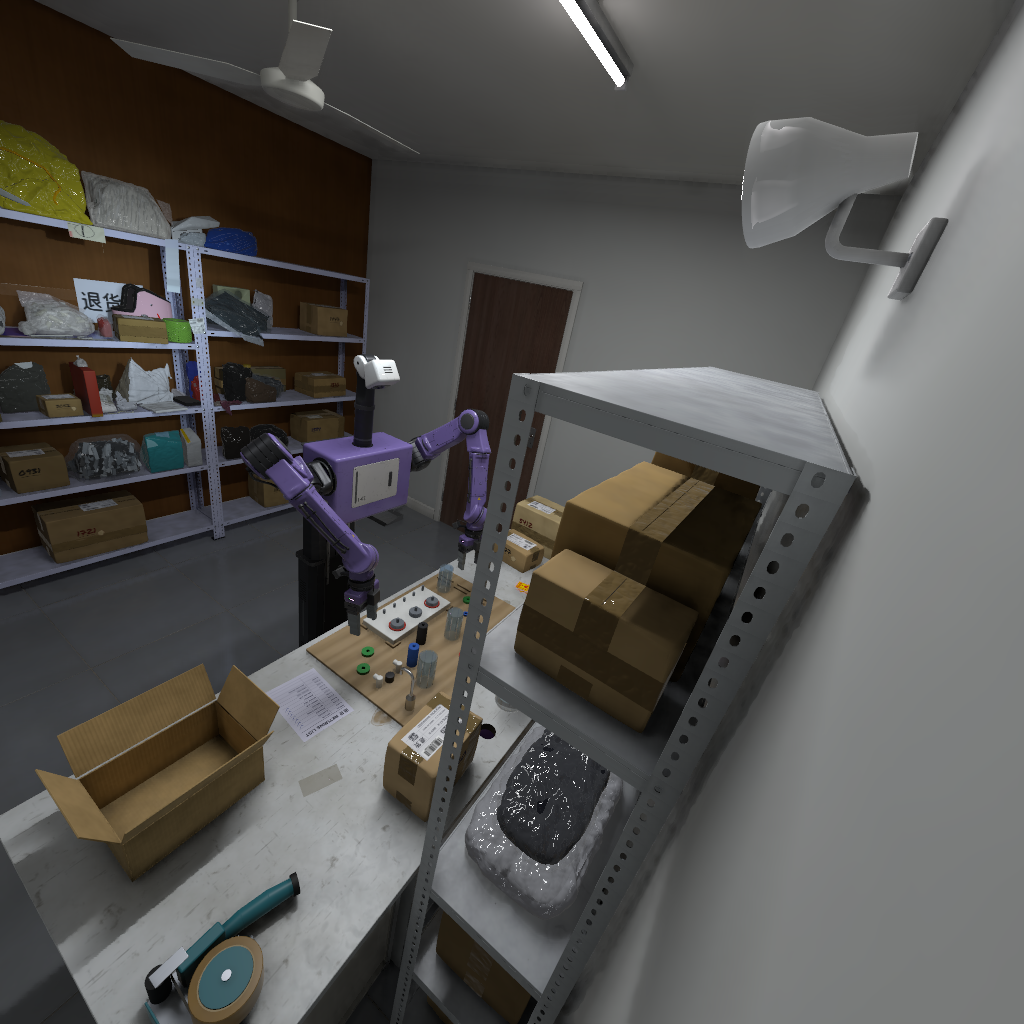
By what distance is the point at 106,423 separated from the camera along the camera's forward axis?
2.627m

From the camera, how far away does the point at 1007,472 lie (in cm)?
16.4

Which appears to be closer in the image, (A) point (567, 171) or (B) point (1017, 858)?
(B) point (1017, 858)

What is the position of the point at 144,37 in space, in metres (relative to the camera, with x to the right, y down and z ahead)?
(-1.652, -2.133, 2.027)

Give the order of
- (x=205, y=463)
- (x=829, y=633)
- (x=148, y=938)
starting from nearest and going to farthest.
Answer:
(x=829, y=633), (x=148, y=938), (x=205, y=463)

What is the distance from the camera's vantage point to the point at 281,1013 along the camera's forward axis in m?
0.745

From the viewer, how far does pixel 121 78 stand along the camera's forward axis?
217.2cm

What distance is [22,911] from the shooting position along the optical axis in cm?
132.4

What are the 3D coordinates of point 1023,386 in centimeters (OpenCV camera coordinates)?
(20.5, -5.0, 18.1)

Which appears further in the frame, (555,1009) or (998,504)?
(555,1009)

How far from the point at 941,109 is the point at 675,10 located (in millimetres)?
858

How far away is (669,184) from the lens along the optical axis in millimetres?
2417

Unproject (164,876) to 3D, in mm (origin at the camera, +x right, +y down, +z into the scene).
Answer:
(-672, 705, 872)

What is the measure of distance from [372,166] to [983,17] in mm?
3513

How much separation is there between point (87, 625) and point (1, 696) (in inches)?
17.61

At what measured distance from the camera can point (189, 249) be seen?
93.77 inches

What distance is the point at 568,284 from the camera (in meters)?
2.828

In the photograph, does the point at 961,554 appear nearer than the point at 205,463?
Yes

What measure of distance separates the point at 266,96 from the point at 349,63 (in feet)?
3.354

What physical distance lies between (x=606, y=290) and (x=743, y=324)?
2.666 feet

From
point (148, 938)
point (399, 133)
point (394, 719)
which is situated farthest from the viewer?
point (399, 133)

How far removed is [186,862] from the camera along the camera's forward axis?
0.898 m

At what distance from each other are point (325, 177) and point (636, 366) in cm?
253.2
